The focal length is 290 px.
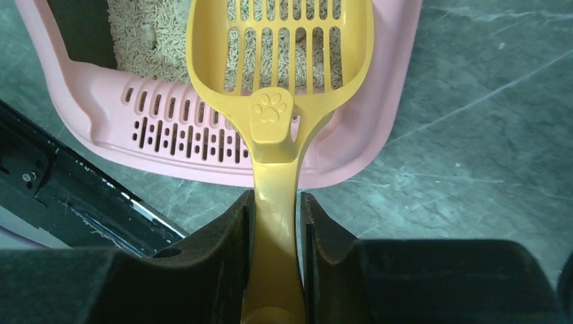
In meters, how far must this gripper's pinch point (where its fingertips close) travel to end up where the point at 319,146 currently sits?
0.071

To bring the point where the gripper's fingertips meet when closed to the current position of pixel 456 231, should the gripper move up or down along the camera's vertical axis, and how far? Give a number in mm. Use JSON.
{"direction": "down", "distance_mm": 54}

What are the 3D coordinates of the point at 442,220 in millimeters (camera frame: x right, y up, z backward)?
(155, -61, -300)

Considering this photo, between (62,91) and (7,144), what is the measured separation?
7.86 inches

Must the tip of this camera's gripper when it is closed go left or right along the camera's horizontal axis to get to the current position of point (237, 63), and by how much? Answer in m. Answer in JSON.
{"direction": "left", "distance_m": 0.028}

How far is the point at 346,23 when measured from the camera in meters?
0.187

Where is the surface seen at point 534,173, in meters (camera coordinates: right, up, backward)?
(0.227, -0.012, -0.272)

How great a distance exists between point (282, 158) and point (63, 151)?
1.089 feet

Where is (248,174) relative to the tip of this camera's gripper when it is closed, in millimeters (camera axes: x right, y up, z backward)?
(-28, 8, -81)

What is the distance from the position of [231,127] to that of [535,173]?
0.924 ft

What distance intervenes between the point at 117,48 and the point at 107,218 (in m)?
0.204

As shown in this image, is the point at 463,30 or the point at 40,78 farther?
the point at 40,78

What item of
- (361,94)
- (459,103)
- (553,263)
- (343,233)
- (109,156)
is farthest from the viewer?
(553,263)

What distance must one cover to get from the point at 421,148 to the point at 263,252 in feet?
0.698

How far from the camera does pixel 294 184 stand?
0.132 metres

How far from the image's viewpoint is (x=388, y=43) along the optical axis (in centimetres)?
17.6

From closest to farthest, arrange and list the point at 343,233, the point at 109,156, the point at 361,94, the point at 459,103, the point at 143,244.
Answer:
the point at 343,233 < the point at 361,94 < the point at 109,156 < the point at 459,103 < the point at 143,244

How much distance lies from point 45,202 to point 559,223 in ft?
1.878

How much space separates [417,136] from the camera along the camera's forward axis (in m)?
0.277

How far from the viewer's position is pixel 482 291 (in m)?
0.031

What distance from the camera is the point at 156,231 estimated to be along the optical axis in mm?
353

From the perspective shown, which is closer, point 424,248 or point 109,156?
point 424,248

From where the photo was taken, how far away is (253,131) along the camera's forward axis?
12.4 cm

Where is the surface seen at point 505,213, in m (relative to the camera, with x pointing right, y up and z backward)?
(0.212, -0.053, -0.288)

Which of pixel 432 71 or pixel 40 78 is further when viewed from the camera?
pixel 40 78

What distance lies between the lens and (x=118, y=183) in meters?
0.341

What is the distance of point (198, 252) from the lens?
0.072 m
